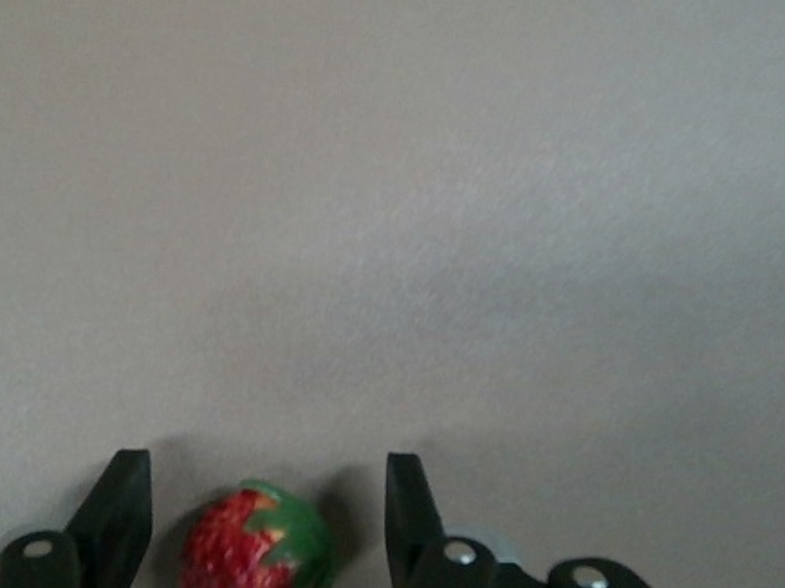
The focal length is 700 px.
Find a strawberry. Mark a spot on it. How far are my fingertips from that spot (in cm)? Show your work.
Where the fingertips would meet: pixel (266, 513), depth ≈ 16.4 cm
Strawberry: pixel (258, 556), depth ≈ 14.3 cm
Forward = object depth − fingertip depth = 14.3 − 16.4 = -2.1 cm
Right of the fingertips ≈ 0.0 cm
Down from the fingertips ≈ 0.1 cm
Distance = √(forward² + right² + down²) = √((-2.1)² + 0.0² + 0.1²) = 2.1 cm
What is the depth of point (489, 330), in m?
0.180
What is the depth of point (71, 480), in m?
0.159
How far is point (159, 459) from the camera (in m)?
0.163
